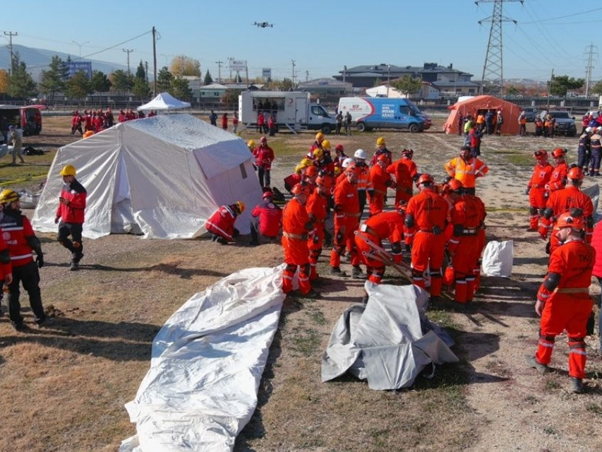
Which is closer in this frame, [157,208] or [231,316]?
[231,316]

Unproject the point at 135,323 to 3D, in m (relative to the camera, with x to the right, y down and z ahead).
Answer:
(-2.10, 1.23, 7.15)

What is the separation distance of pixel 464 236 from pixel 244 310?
9.70 feet

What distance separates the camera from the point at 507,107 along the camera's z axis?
3438 cm

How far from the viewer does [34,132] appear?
109 feet

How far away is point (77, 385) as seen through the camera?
5565 mm

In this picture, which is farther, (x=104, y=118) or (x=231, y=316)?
(x=104, y=118)

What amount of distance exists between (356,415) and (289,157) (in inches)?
762

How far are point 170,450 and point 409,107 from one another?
33.7 metres

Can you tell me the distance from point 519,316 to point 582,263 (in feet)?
7.50

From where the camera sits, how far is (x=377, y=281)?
26.0ft

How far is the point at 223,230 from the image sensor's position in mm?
10974

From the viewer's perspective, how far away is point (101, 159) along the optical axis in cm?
1149

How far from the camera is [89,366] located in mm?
5993

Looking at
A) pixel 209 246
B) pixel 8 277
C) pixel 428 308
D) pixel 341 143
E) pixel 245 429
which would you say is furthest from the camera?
pixel 341 143

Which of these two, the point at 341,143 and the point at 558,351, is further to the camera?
the point at 341,143

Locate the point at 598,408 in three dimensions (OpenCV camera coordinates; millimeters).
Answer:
(2620, 1614, 5338)

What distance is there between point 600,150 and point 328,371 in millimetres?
16453

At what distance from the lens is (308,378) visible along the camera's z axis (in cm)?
578

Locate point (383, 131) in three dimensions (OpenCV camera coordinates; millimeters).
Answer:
(5109, -5937, 36552)

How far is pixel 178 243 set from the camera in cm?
1102

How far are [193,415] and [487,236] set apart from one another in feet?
26.9

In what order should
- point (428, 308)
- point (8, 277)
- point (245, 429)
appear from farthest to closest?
point (428, 308), point (8, 277), point (245, 429)
